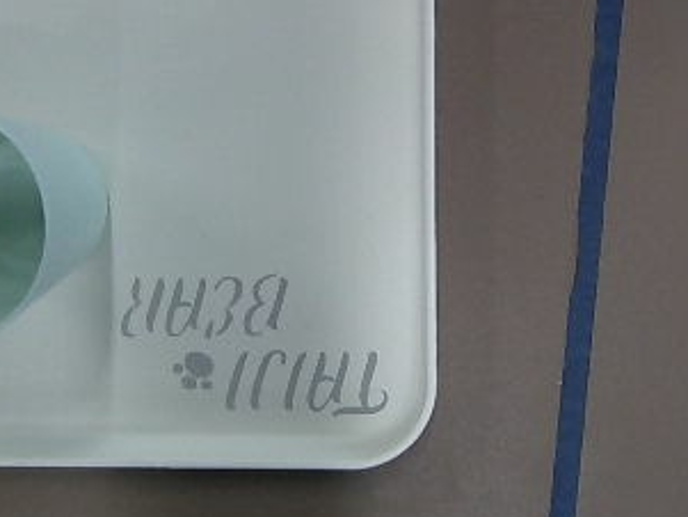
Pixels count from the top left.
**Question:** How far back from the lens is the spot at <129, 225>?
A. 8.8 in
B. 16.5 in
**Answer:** B

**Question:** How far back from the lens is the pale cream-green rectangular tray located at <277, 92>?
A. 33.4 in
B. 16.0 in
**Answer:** B

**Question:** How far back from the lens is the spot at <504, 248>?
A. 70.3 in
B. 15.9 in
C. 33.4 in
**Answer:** B

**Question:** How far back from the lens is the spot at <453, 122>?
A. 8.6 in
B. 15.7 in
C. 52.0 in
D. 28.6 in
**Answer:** B

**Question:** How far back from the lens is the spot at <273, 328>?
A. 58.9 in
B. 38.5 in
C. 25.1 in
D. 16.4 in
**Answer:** D

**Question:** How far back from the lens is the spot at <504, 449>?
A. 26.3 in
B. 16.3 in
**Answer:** B

